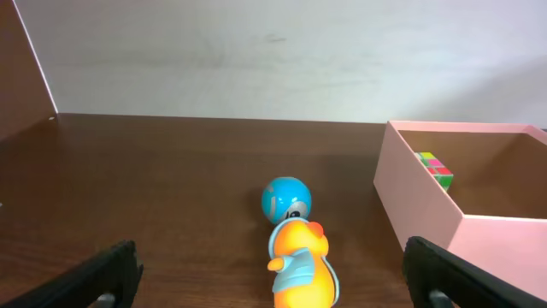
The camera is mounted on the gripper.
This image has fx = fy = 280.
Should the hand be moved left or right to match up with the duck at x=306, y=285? Right
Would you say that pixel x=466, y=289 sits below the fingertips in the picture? Yes
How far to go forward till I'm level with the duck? 8 cm
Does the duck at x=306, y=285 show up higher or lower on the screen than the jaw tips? Lower
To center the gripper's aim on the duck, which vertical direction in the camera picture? Down
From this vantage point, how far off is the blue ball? 31 cm
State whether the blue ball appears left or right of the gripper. Right
